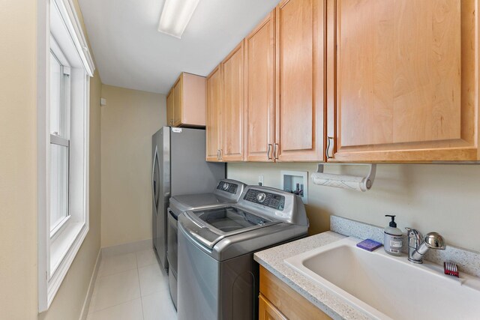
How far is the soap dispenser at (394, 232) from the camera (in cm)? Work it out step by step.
Edge pixels: (394, 215), (393, 255)
Physical size ≈ 19.4 cm
Apparent size = sqrt((394 - 393)^2 + (255 - 215)^2) = 40 px
Focal length ≈ 190 px
Depth = focal length * physical size / apparent size = 190 * 19.4 / 40 = 92.1 cm
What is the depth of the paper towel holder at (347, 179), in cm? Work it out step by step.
Edge pixels: (311, 176), (374, 178)
Physical size ≈ 31.5 cm
Apparent size = sqrt((374 - 311)^2 + (178 - 176)^2) = 63 px
Depth = focal length * physical size / apparent size = 190 * 31.5 / 63 = 95.0 cm
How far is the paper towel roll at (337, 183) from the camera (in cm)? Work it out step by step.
Edge pixels: (311, 176), (371, 185)
Physical size ≈ 32.3 cm
Apparent size = sqrt((371 - 311)^2 + (185 - 176)^2) = 61 px
Depth = focal length * physical size / apparent size = 190 * 32.3 / 61 = 100.6 cm
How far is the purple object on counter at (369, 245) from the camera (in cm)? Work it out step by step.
Edge pixels: (356, 245), (382, 244)
Physical size ≈ 13.8 cm
Apparent size = sqrt((382 - 356)^2 + (245 - 244)^2) = 26 px
Depth = focal length * physical size / apparent size = 190 * 13.8 / 26 = 100.8 cm
